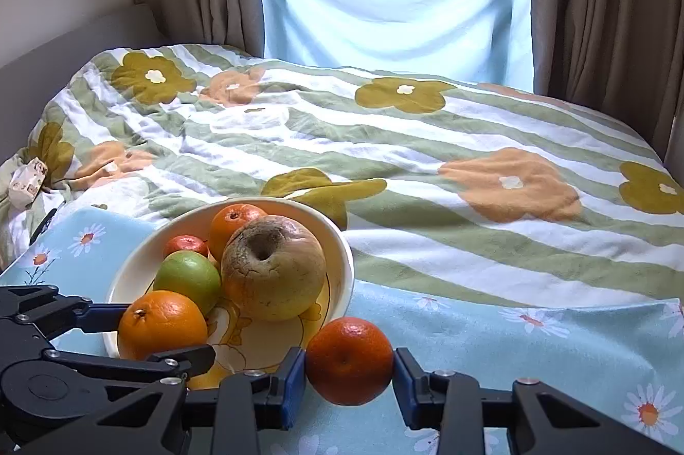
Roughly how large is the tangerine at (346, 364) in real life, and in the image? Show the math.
Actual span ≈ 3.3 cm
Edges: (318, 393), (381, 331)
Apparent span = √((381 - 318)² + (393 - 331)²) = 88 px
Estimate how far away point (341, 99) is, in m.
0.988
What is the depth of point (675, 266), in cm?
45.8
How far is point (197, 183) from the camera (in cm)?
78.8
